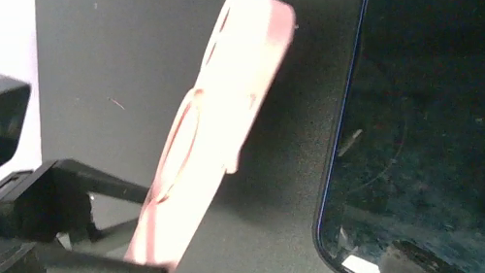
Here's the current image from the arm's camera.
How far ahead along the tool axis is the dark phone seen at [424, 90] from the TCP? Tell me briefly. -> The dark phone seen at [424, 90] is 3.7 cm ahead.
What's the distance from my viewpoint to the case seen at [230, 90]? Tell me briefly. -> Depth: 13.5 cm.
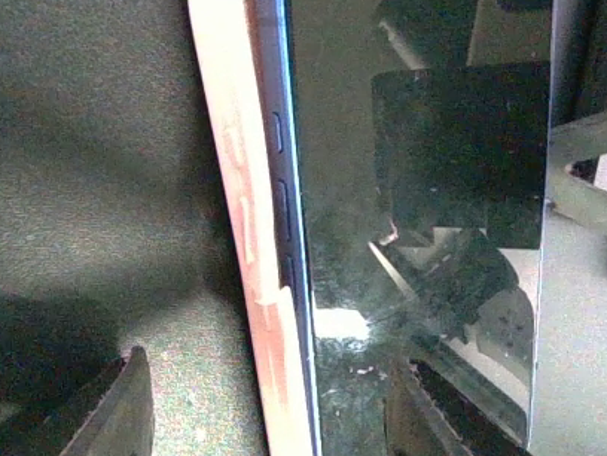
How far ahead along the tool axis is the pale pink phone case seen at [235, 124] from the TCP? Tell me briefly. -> The pale pink phone case seen at [235, 124] is 1.9 cm ahead.
